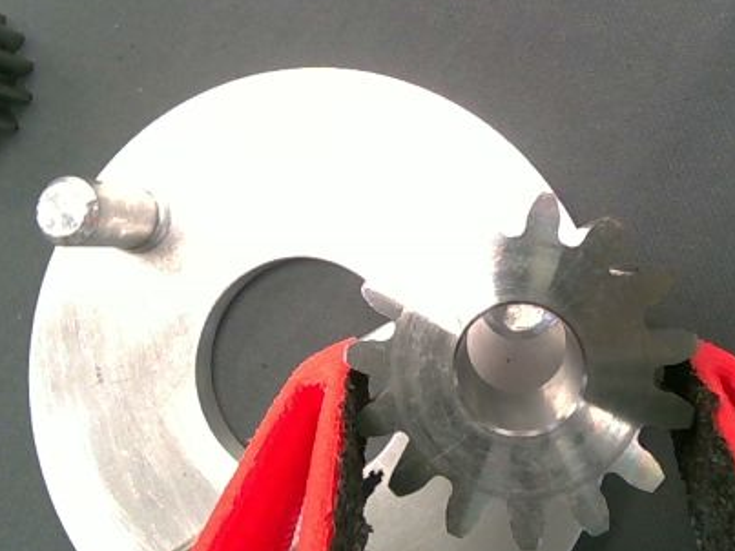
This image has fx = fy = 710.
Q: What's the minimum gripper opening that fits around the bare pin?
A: Around 1.2 centimeters across.
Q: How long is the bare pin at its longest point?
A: Roughly 2.8 centimeters at its longest.
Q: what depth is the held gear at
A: Looks like 8.7 centimeters.
